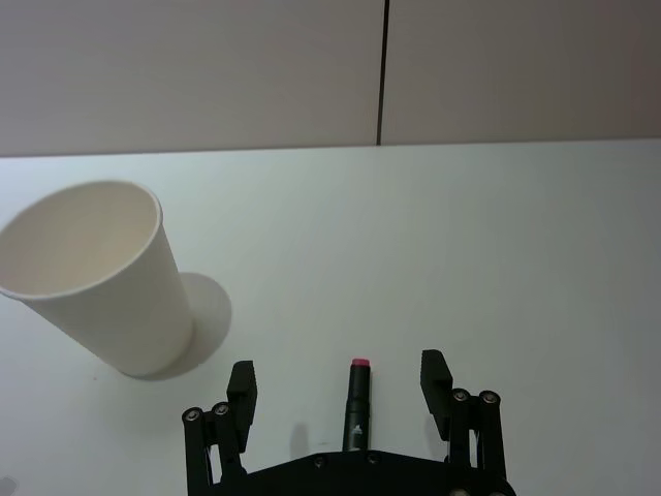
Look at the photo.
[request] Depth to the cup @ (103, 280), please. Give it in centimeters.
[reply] Its depth is about 21.1 cm.
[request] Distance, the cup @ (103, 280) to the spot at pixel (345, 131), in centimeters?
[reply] About 32.7 cm.
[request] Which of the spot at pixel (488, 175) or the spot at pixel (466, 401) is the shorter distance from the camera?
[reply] The spot at pixel (466, 401).
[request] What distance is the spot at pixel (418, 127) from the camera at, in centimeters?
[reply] About 46.3 cm from the camera.
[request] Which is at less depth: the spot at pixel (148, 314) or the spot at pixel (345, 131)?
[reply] The spot at pixel (148, 314) is closest.
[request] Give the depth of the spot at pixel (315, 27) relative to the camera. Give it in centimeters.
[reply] Approximately 37.8 cm.
